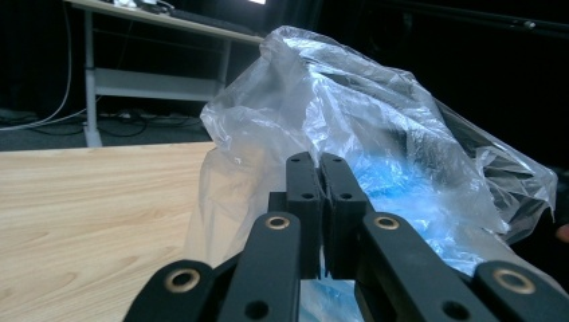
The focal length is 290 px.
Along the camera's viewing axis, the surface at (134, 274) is 0.275 m out.
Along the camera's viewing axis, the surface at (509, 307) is 0.049 m out.
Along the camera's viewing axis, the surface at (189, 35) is 1.832 m out.
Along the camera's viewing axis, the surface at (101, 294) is 0.250 m out.
